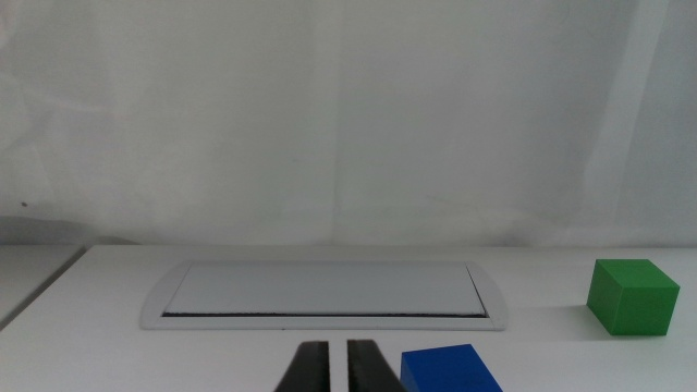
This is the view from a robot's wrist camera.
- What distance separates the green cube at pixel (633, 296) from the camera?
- The green cube at pixel (633, 296) sits about 40.9 cm away.
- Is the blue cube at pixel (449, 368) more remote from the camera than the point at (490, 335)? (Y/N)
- N
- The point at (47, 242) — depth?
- Its depth is about 59.3 cm.
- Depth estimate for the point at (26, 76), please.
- About 50.1 cm.
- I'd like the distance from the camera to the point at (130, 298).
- The point at (130, 298) sits about 47.4 cm away.
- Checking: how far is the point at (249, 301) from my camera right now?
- Close to 46.8 cm.
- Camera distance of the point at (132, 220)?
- Around 57.6 cm.
